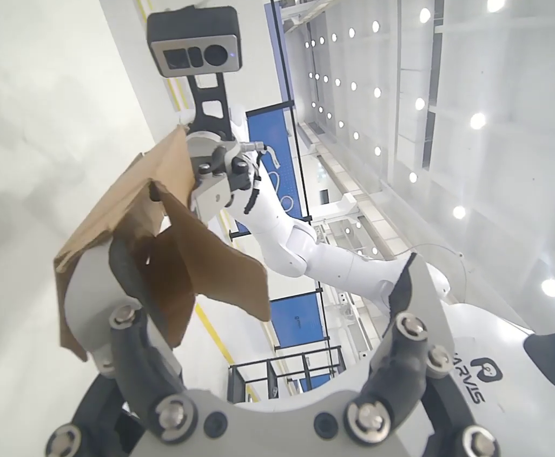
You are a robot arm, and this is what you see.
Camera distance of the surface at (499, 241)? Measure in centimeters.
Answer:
403.3 centimeters
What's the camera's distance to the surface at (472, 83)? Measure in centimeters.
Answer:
384.0 centimeters
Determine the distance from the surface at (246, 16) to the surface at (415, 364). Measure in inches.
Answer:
120.4 inches
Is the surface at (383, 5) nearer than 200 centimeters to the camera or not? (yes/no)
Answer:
no
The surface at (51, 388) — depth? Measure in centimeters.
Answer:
23.1 centimeters
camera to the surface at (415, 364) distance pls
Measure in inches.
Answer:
2.6 inches
